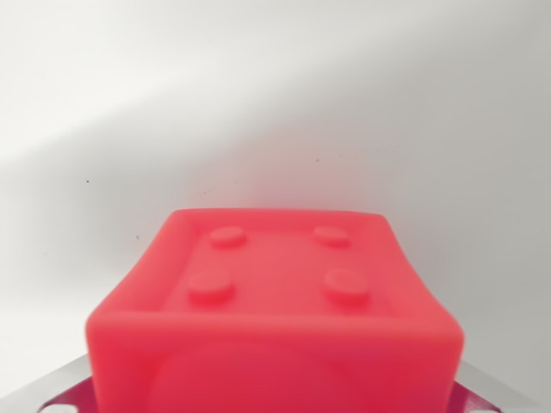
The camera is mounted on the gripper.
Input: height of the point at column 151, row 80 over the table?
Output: Roughly 0.0 cm
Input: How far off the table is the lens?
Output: Roughly 11.3 cm
